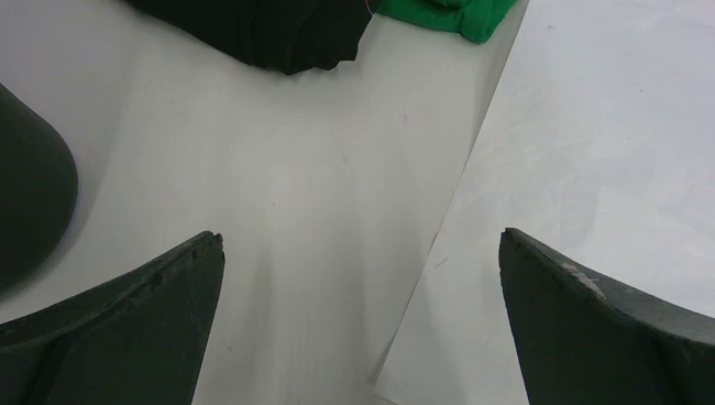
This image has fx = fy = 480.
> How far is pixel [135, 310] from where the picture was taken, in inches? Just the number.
3.7
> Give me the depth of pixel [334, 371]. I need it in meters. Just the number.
0.183
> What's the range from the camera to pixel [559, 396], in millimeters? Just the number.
104
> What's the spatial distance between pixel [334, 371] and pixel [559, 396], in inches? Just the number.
3.8
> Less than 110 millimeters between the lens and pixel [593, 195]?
no
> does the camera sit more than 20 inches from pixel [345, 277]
no
